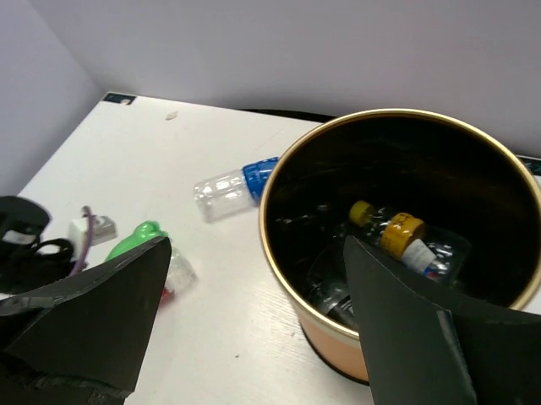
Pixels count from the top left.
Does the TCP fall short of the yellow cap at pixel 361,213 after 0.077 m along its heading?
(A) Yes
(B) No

(A) Yes

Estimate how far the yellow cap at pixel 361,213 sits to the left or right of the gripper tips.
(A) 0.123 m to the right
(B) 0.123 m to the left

(A) 0.123 m to the right

